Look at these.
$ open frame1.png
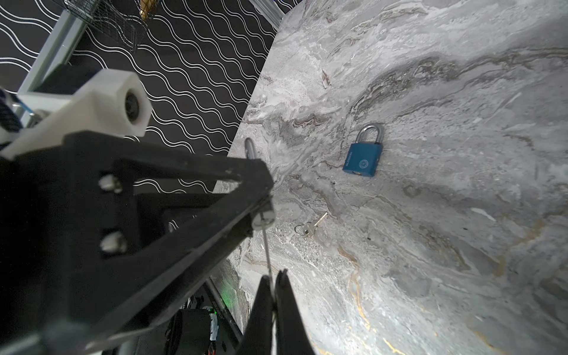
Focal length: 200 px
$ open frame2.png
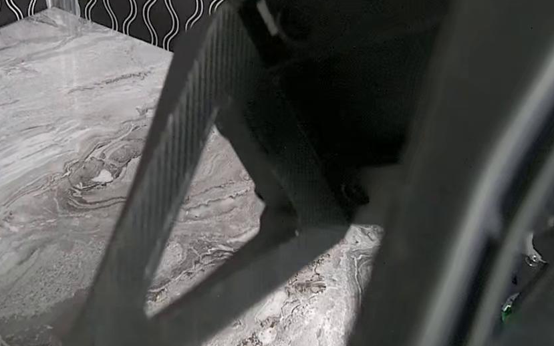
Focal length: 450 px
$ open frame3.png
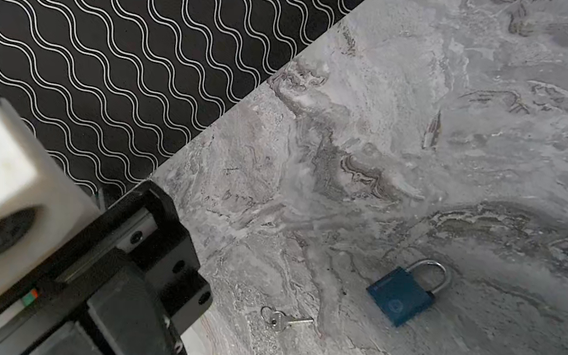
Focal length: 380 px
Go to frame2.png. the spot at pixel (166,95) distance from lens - 99 millimetres
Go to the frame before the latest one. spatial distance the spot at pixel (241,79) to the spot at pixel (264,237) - 40 millimetres
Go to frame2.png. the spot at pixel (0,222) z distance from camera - 386 millimetres
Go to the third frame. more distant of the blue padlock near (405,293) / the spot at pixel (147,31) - the spot at pixel (147,31)
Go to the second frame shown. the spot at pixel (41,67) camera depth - 593 millimetres
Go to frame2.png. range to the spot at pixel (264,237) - 121 millimetres
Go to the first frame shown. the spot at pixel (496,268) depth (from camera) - 140 millimetres
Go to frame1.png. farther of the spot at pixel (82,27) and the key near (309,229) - the spot at pixel (82,27)
